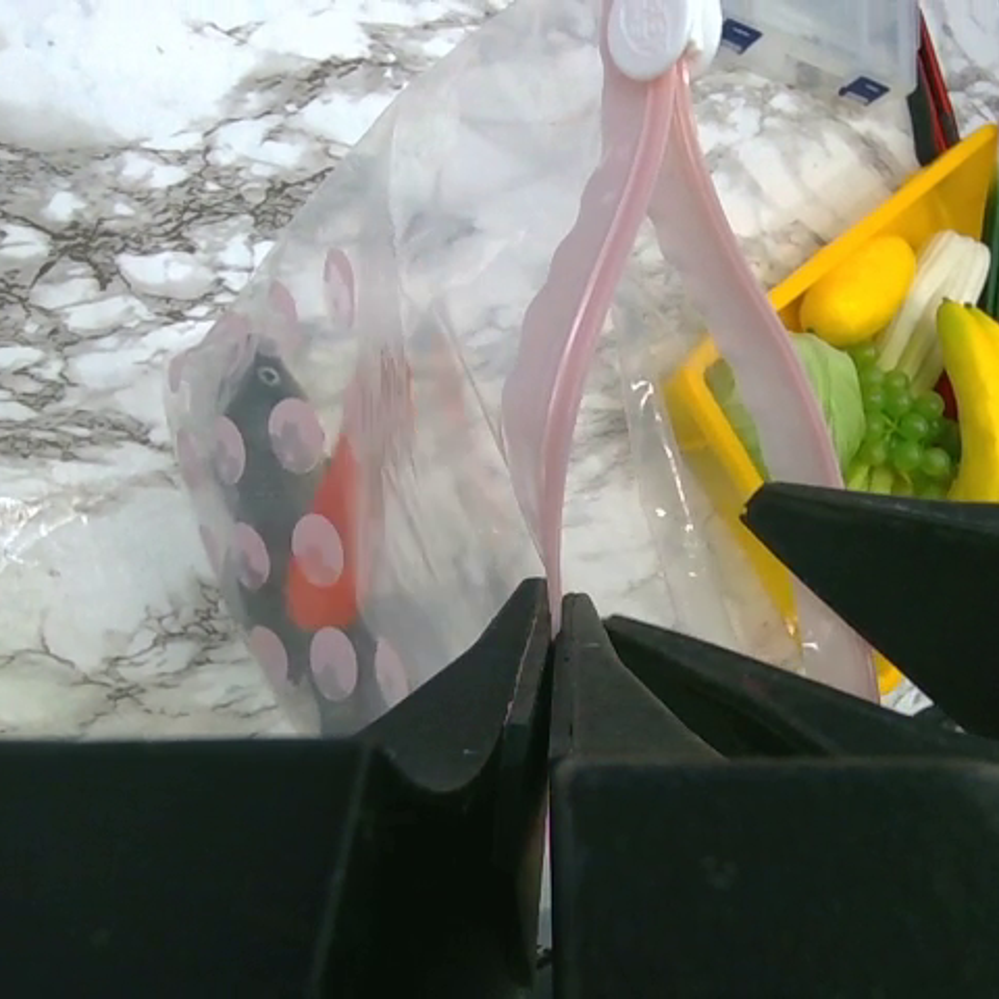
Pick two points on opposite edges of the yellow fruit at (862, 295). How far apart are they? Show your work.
Physical size: about 5.1 cm
Endpoints: (837, 266), (886, 323)
Size in pixels = sqrt((886 - 837)^2 + (323 - 266)^2) = 75 px
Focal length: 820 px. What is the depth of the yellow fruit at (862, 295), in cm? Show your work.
Depth = focal length * physical size / size in pixels = 820 * 5.1 / 75 = 55.8 cm
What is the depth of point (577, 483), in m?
0.479
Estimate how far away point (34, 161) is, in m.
0.355
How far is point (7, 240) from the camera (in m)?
0.348
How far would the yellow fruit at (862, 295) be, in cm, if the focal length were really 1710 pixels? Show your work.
Depth = focal length * physical size / size in pixels = 1710 * 5.1 / 75 = 116.3 cm
